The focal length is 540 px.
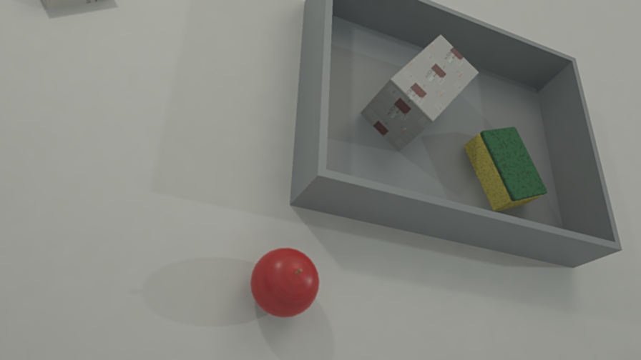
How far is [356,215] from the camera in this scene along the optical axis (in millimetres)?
588

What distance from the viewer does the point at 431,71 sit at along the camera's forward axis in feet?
2.098

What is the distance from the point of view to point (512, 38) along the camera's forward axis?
2.451ft

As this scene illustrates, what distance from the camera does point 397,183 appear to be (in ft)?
2.108

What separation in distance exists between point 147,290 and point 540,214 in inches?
20.22

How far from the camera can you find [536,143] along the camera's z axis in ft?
2.567

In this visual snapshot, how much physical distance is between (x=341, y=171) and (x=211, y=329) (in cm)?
23.1

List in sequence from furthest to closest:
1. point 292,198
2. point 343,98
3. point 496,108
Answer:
point 496,108 → point 343,98 → point 292,198

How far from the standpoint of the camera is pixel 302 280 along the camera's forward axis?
1.565 ft

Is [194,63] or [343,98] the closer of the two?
[194,63]

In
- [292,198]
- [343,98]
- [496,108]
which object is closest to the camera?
[292,198]

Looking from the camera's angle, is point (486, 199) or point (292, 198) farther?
point (486, 199)

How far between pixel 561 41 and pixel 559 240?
1.516ft

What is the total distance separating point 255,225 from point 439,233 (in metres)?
0.220

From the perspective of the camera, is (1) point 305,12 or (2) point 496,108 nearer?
(1) point 305,12

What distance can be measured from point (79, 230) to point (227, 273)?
13.7cm

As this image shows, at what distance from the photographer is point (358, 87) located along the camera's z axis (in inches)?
26.93

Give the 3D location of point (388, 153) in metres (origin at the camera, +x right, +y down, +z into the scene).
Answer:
(0.084, -0.033, 0.658)

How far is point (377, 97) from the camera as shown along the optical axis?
2.080 feet

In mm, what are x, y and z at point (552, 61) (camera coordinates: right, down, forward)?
(339, -173, 786)

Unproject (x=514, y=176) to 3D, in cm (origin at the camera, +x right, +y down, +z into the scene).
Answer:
(24.2, -0.5, 67.3)

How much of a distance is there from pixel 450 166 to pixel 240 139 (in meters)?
0.278

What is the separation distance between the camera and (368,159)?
640 mm
